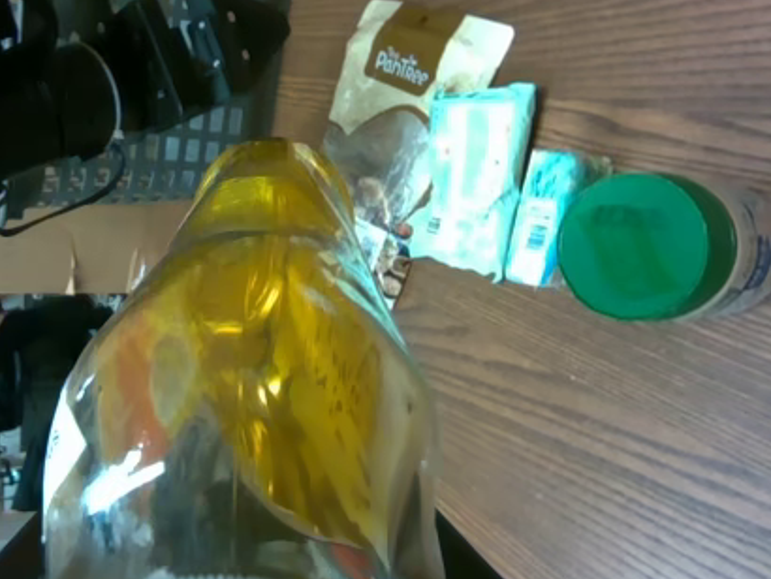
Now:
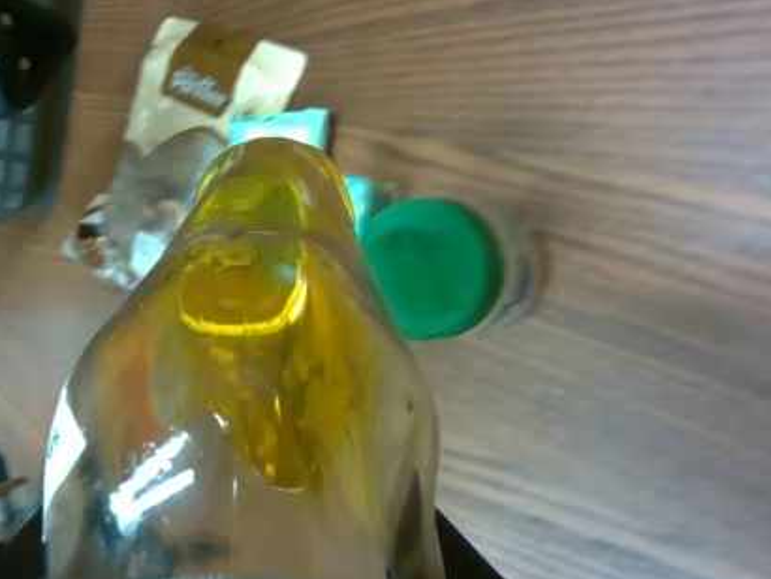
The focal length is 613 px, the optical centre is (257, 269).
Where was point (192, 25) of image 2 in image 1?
[396, 5]
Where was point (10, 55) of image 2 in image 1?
[234, 48]
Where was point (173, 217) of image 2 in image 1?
[371, 193]
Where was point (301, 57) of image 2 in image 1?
[510, 29]
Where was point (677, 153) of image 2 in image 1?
out of view
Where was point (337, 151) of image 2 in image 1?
[544, 126]
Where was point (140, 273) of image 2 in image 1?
hidden
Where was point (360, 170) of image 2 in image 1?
[567, 145]
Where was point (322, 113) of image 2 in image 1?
[528, 87]
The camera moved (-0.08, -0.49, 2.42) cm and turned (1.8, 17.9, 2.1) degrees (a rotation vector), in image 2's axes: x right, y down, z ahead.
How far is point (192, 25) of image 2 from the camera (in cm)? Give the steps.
Same point in image 1: (396, 5)
Lens distortion: small
With the camera's turn undone = (396, 5) rotated by (-1.8, -17.9, -2.1) degrees = (192, 31)
Disparity in y = 31 - 25 = 6 px, too small to triangulate
Depth ~ 48.6 cm
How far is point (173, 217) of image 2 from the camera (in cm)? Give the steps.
Same point in image 1: (371, 193)
Lens distortion: small
With the camera's turn undone = (371, 193) rotated by (-1.8, -17.9, -2.1) degrees = (175, 213)
Disparity in y = 213 - 217 = -4 px, too small to triangulate
Depth ~ 47.3 cm
